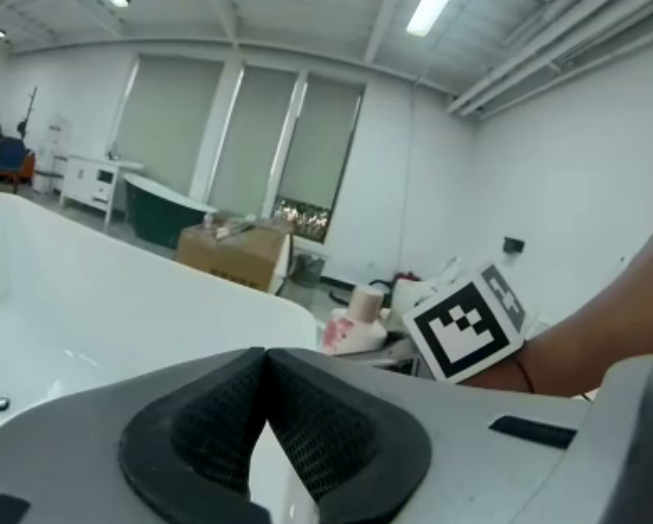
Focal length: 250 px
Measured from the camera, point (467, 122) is 2.96 metres away.
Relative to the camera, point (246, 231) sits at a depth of 1.70 metres.
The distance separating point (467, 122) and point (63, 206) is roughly 5.53 metres.
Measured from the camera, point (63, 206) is 2.18 metres away.
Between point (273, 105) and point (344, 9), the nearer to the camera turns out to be point (344, 9).
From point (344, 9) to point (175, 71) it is 2.42 metres.
